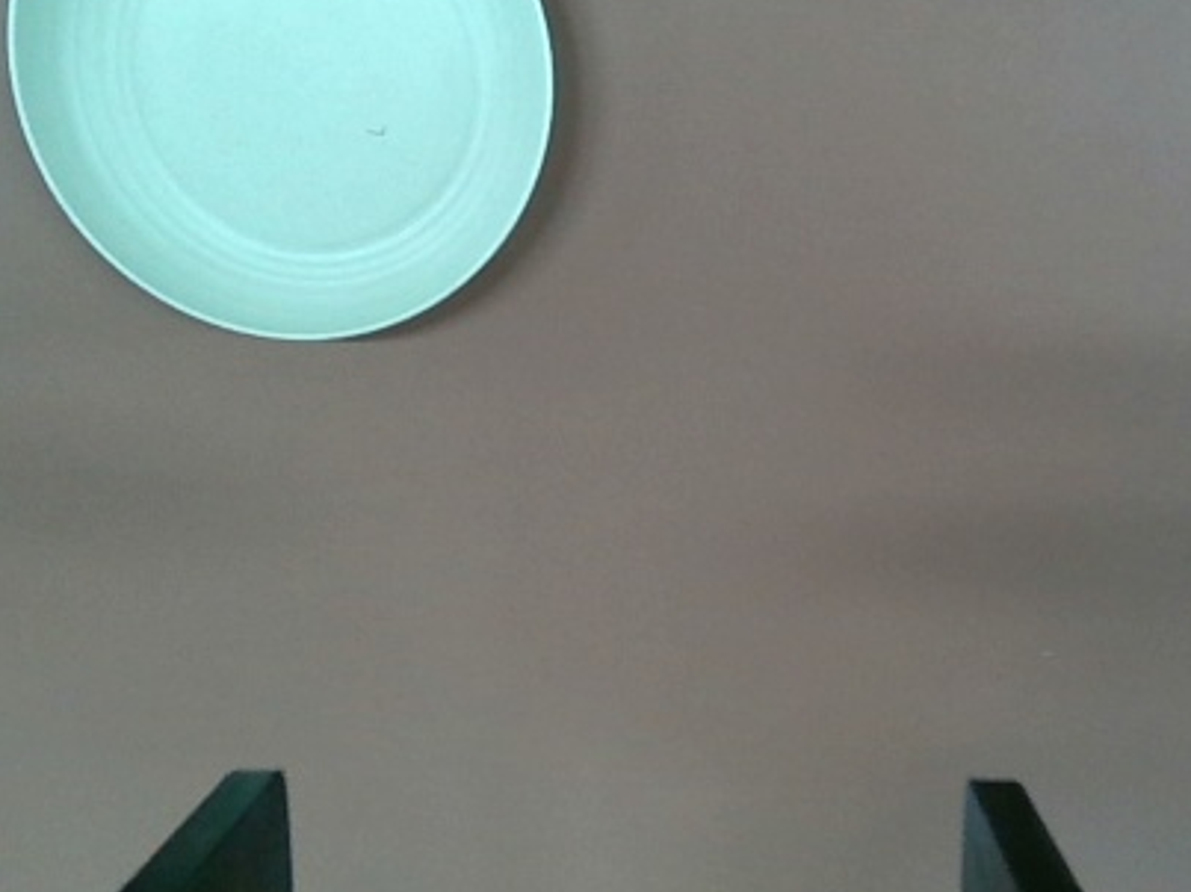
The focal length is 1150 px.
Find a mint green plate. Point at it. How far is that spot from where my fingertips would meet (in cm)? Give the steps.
Where the fingertips would meet: pixel (638, 801), depth ≈ 16.4 cm
Mint green plate: pixel (282, 78), depth ≈ 49.7 cm
Ahead = object depth − fingertip depth = 49.7 − 16.4 = 33.3 cm
Right of the fingertips ≈ -17.8 cm
Down from the fingertips ≈ -19.4 cm
Total distance = √(ahead² + right² + down²) = √(33.3² + (-17.8)² + (-19.4)²) = 42.5 cm
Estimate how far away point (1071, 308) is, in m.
0.53
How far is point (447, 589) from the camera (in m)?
0.56
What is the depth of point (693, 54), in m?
0.50
